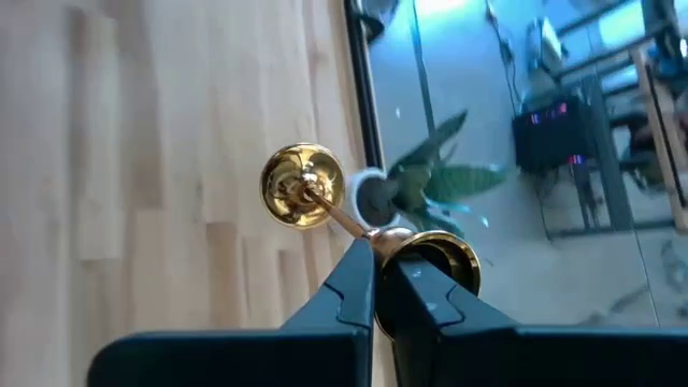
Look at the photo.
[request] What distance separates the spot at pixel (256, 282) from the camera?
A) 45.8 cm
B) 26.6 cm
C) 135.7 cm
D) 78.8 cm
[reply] A
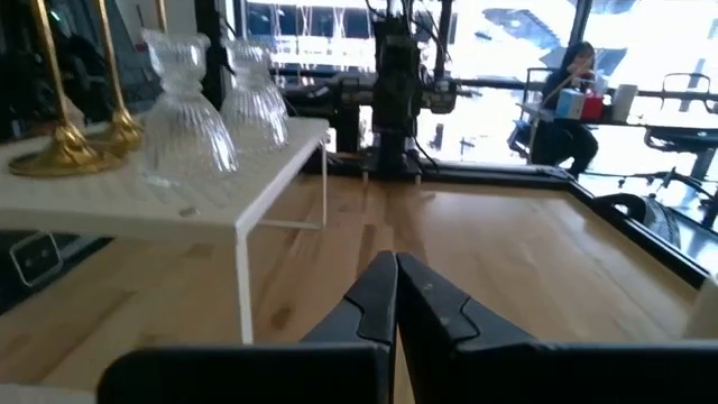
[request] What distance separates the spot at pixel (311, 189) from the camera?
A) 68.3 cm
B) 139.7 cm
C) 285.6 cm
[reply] A
